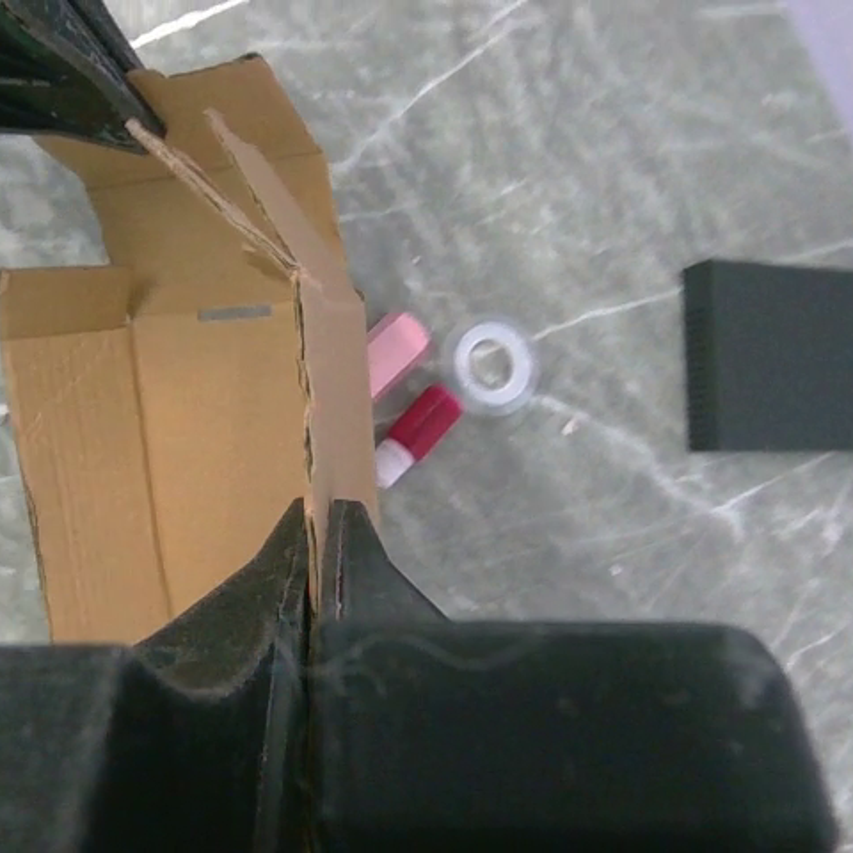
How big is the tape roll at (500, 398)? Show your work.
True span ≈ 4.7 cm
Edge pixels: (484, 319), (503, 414)
Span in the image = √((503 - 484)² + (414 - 319)²) = 97 px
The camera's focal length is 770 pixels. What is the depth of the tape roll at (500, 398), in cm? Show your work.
Depth = focal length · true span / span in the image = 770 · 4.7 / 97 = 37.3 cm
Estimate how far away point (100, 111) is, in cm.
21.2
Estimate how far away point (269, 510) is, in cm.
28.4
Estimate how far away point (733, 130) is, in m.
0.431
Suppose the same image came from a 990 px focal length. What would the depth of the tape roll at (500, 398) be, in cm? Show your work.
Depth = focal length · true span / span in the image = 990 · 4.7 / 97 = 48.0 cm
